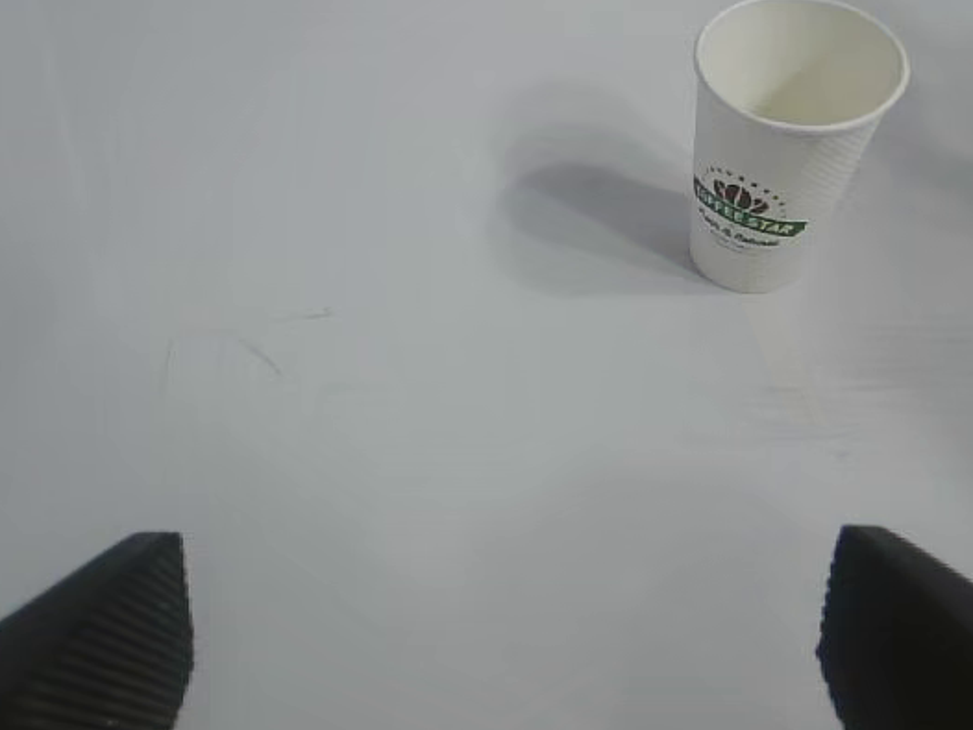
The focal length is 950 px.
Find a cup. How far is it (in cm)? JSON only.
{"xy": [803, 73], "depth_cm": 44.9}
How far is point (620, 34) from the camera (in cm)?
60.4
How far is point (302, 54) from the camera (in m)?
0.60
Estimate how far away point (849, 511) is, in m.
0.41
